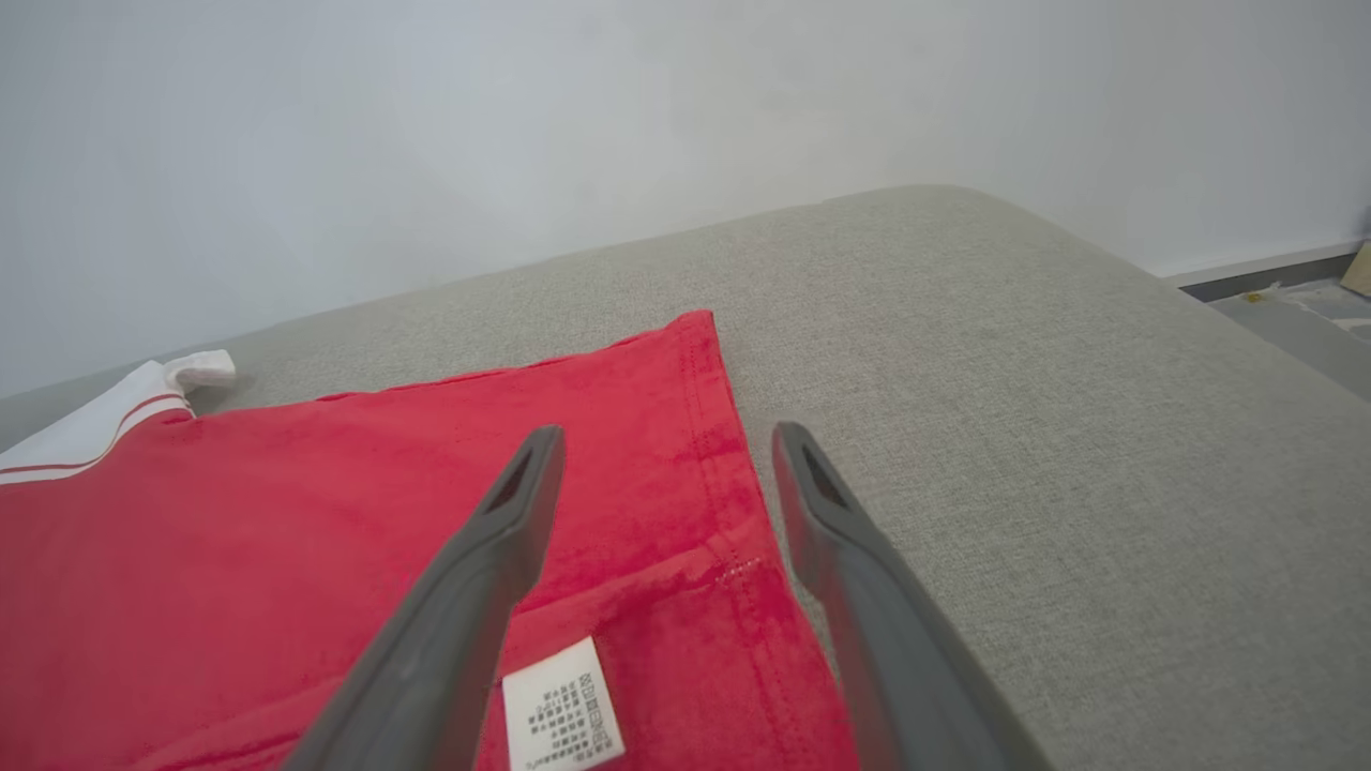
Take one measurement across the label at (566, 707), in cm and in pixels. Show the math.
Actual span: about 2.5 cm
Endpoints: (508, 725), (610, 695)
Span in the image = sqrt((610 - 508)^2 + (725 - 695)^2) = 106 px
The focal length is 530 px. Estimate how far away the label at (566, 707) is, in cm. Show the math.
Distance from the camera = focal length * actual span / span in the image = 530 * 2.5 / 106 = 12.5 cm
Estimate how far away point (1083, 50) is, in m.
0.513
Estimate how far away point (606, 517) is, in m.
0.175
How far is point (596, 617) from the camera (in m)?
0.140
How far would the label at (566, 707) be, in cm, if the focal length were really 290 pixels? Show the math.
Distance from the camera = focal length * actual span / span in the image = 290 * 2.5 / 106 = 6.8 cm
